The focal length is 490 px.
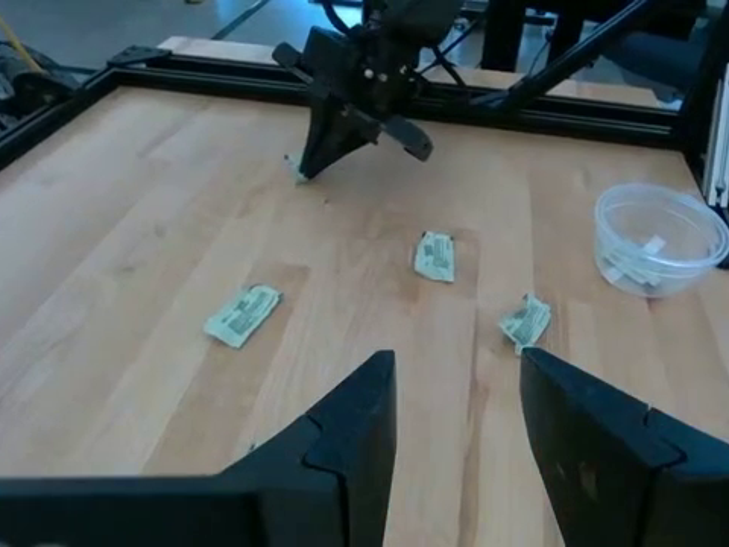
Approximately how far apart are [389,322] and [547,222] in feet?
0.658

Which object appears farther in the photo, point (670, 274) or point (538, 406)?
point (670, 274)

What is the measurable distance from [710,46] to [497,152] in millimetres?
250

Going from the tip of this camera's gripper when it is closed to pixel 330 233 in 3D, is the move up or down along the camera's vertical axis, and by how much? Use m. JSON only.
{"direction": "up", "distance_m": 0.057}

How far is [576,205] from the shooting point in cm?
48.5

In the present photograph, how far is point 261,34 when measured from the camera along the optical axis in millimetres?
3228

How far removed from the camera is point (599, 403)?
0.243 ft

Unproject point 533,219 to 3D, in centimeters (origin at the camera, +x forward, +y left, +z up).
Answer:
(46.9, -16.6, 5.3)

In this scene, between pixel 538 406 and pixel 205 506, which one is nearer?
pixel 205 506

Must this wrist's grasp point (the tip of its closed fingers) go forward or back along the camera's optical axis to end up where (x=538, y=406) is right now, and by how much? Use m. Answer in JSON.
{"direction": "back", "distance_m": 0.017}

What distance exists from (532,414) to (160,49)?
78.2 cm

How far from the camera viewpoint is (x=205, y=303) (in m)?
0.396

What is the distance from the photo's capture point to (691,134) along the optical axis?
0.545 m

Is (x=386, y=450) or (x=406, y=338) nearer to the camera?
(x=386, y=450)

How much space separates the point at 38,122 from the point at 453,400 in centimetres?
54.8

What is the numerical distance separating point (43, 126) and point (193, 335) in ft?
1.227

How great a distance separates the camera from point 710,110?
0.523 m

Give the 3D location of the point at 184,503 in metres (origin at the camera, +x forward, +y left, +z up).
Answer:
(0.036, 0.013, -0.017)

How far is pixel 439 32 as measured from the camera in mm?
399

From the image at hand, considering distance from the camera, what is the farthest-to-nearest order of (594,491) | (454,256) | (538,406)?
(454,256) > (538,406) > (594,491)

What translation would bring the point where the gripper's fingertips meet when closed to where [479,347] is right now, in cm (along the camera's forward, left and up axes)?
(25.1, -6.5, -3.5)

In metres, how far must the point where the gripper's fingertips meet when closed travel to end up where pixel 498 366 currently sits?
0.255

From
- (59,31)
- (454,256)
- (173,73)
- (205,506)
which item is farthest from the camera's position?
(59,31)

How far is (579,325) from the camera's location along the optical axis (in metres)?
0.372

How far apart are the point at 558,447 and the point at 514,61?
3.342 ft

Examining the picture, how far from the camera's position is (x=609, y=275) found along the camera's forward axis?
15.75 inches

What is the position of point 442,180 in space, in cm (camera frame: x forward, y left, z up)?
(51.7, -8.4, 9.9)
